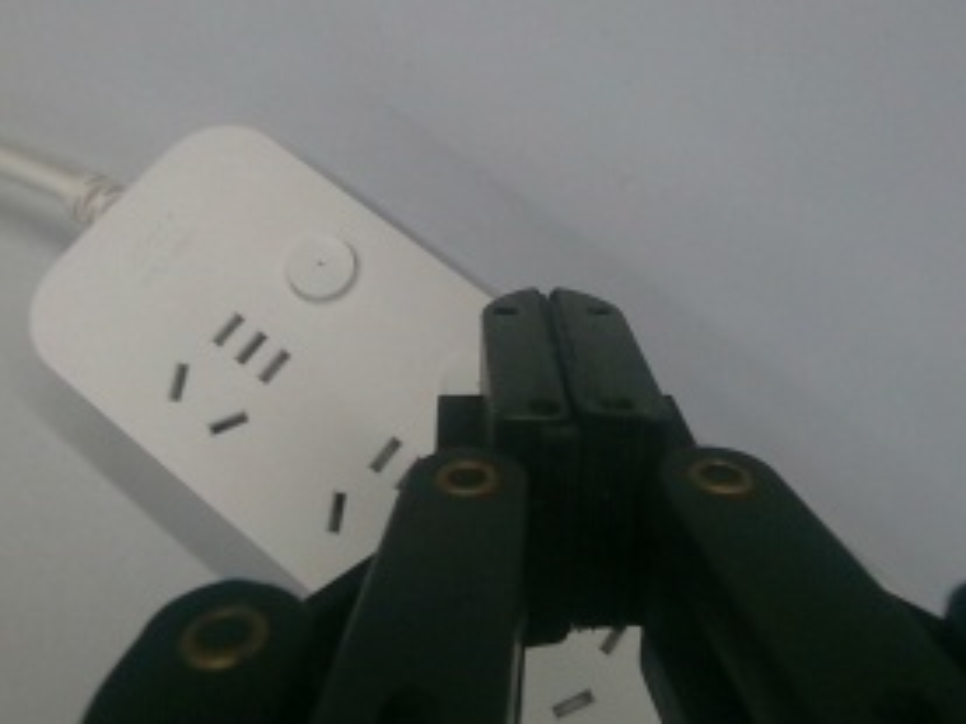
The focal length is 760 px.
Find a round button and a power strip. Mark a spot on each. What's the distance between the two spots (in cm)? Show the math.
Round button: pixel (320, 260), depth ≈ 16.0 cm
Power strip: pixel (253, 323), depth ≈ 15.7 cm
Difference across the image ≈ 1.9 cm
Depth difference = 16.0 − 15.7 = 0.3 cm
Total distance = √(difference across the image² + depth difference²) = √(1.9² + 0.3²) = 1.9 cm
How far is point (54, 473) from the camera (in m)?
0.18
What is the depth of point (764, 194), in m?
0.20
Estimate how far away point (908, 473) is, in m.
0.18
